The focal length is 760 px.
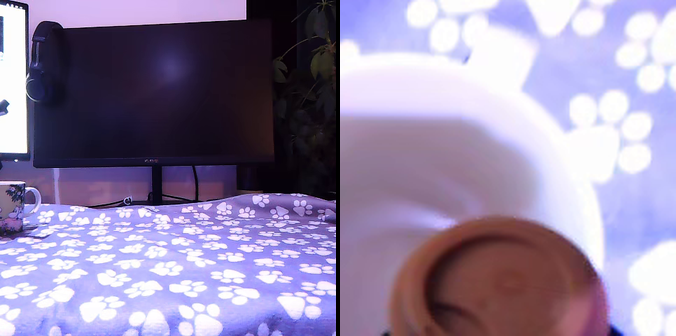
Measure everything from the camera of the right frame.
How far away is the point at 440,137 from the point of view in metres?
0.192

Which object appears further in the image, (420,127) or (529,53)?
(529,53)

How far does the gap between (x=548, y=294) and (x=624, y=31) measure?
0.640ft

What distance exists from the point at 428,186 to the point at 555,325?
0.398 feet

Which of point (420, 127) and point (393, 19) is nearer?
point (420, 127)

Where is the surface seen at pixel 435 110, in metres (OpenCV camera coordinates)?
(-0.018, -0.014, 0.184)

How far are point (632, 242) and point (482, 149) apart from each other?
82mm

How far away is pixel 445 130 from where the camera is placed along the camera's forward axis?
190 mm

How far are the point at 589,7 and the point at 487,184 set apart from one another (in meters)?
0.098

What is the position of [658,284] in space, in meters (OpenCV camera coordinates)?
(0.048, 0.037, 0.246)

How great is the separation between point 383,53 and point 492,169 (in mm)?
82

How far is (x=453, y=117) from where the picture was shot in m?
0.185

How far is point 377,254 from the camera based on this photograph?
0.215m

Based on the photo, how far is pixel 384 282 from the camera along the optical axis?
21.5 cm

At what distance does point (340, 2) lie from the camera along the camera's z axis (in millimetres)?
241

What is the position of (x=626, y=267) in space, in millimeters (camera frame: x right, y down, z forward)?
(38, 32, 246)

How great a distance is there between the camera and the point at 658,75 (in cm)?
27.4

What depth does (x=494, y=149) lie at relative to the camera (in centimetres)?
18.7

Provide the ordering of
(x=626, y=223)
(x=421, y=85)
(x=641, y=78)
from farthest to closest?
1. (x=641, y=78)
2. (x=626, y=223)
3. (x=421, y=85)

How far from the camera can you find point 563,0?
26.5 centimetres

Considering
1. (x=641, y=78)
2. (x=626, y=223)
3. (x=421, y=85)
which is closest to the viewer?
(x=421, y=85)

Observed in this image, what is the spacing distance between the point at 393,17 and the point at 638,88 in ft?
0.293
